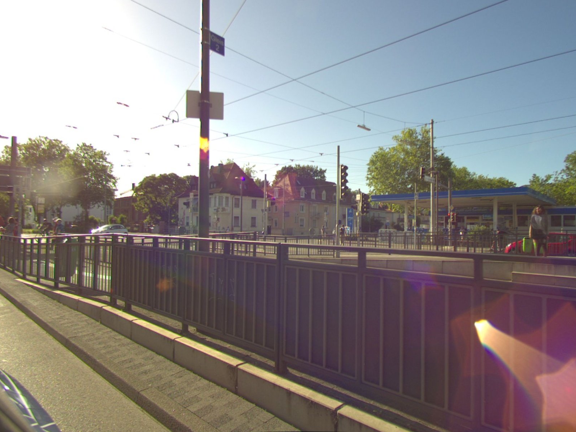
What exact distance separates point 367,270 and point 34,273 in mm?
9221

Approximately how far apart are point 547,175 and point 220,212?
66.8 m

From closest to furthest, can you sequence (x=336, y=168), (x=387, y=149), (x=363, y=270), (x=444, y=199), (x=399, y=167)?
(x=363, y=270) < (x=336, y=168) < (x=444, y=199) < (x=399, y=167) < (x=387, y=149)

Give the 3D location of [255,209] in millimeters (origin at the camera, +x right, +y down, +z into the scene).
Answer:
(-6217, -1168, 69311)

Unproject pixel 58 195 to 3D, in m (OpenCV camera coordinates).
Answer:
(-50.51, -4.39, 81.60)

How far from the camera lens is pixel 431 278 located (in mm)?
10249

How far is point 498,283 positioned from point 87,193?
80535 millimetres

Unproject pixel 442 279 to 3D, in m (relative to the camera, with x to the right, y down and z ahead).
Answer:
(4.41, 1.75, 10.03)

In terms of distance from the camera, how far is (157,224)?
7825 cm

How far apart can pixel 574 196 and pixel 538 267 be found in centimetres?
7576

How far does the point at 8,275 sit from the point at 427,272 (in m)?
12.0

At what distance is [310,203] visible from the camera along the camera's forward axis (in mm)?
79768

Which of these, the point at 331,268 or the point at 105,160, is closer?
the point at 331,268

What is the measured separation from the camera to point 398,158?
58181 mm

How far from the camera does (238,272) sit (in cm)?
1135

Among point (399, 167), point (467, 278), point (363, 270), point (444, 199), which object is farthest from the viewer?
point (399, 167)

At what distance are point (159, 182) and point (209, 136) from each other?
254 ft

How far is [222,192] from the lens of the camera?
6333 centimetres

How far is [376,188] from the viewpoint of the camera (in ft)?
183

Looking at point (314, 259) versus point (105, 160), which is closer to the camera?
point (314, 259)

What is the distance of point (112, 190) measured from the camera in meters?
77.7

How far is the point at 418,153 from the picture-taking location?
184ft

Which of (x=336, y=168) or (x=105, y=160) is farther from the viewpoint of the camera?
(x=105, y=160)
